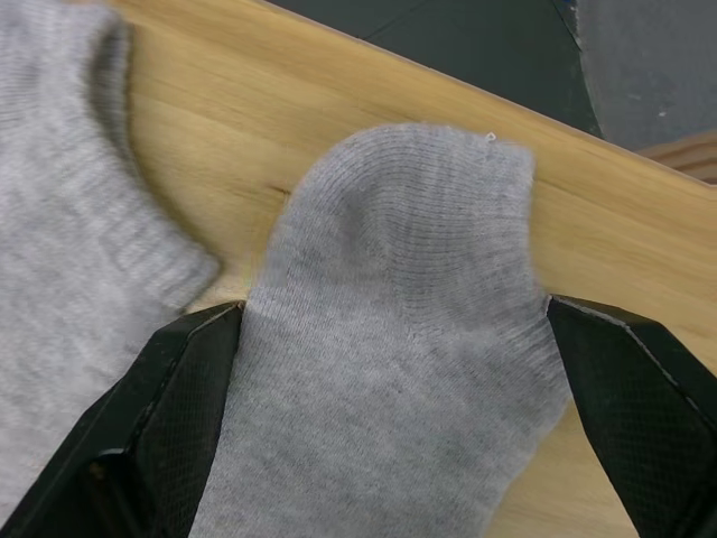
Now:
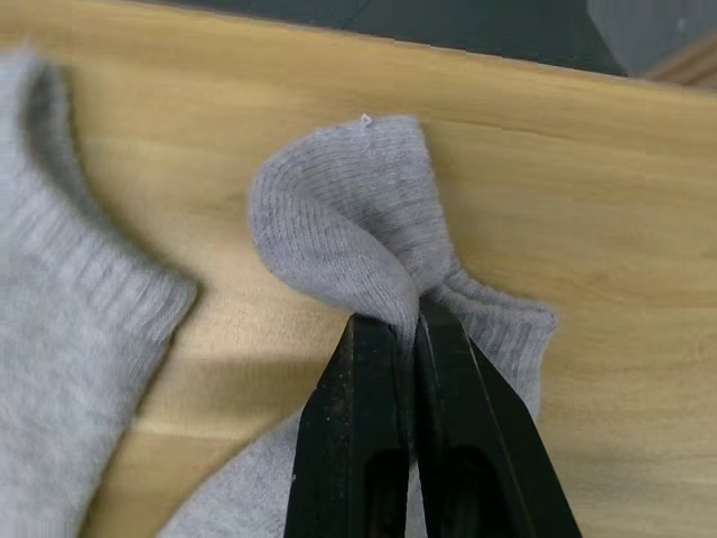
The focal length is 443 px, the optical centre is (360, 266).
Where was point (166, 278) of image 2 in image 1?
[196, 250]
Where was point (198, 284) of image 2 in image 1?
[221, 262]
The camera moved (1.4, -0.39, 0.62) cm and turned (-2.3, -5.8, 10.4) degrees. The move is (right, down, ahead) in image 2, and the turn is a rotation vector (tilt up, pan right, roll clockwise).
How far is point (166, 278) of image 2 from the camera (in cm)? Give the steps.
In image 1: (196, 250)
Lens distortion: small
Without the rotation = (196, 250) rotated by (2.3, 5.8, -10.4) degrees = (243, 258)
Shift in x = 243 − 166 = 77 px
Pixels from centre = 243 − 360 = -117 px
Depth = (focal length × move right − pixels from centre × move ahead) ÷ shift = (443 × 1.4 − (-117) × 0.62) ÷ 77 = (620.2 − (-72.54)) ÷ 77 = 692.74 ÷ 77 = 9.0 cm
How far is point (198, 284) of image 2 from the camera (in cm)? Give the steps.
In image 1: (221, 262)
Lens distortion: small
Without the rotation = (221, 262) rotated by (2.3, 5.8, -10.4) degrees = (269, 265)
Shift in x = 269 − 198 = 71 px
Pixels from centre = 269 − 360 = -91 px
Depth = (focal length × move right − pixels from centre × move ahead) ÷ shift = (443 × 1.4 − (-91) × 0.62) ÷ 71 = (620.2 − (-56.42)) ÷ 71 = 676.62 ÷ 71 = 9.5 cm
